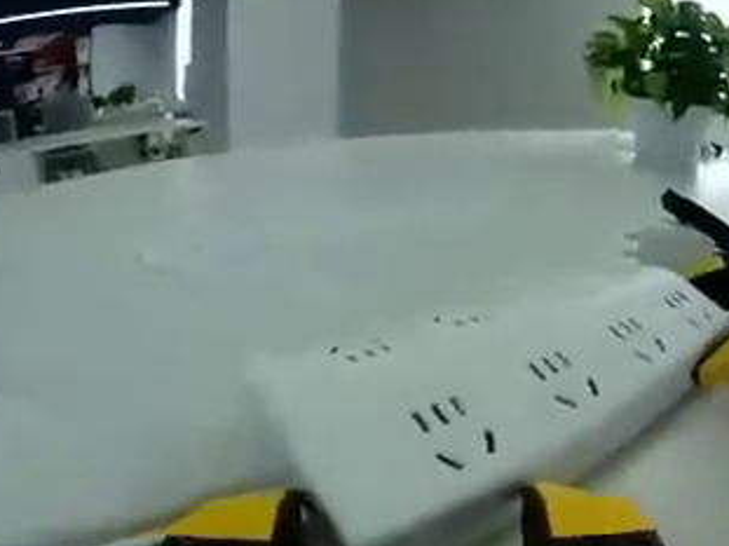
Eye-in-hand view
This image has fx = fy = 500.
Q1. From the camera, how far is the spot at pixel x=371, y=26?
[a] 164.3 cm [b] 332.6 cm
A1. b

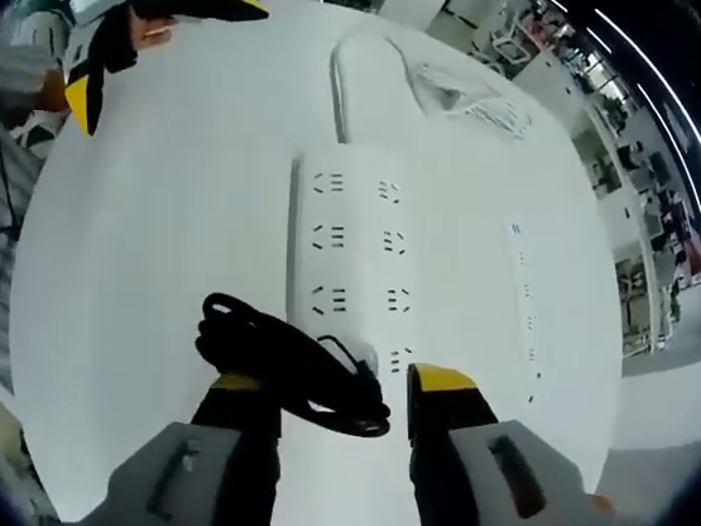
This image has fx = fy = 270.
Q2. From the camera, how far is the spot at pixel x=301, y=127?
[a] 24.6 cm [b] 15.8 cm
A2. a

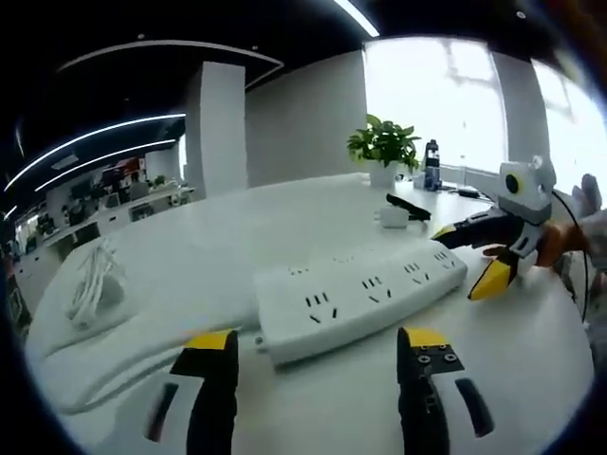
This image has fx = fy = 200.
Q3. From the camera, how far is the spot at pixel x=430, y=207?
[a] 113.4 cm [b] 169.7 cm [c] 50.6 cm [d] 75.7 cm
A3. c

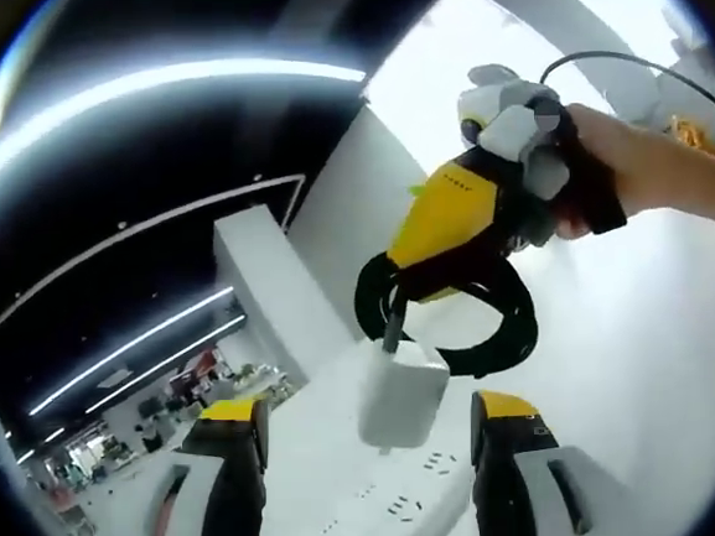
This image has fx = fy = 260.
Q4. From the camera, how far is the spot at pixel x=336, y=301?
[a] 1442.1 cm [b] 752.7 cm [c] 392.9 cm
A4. c

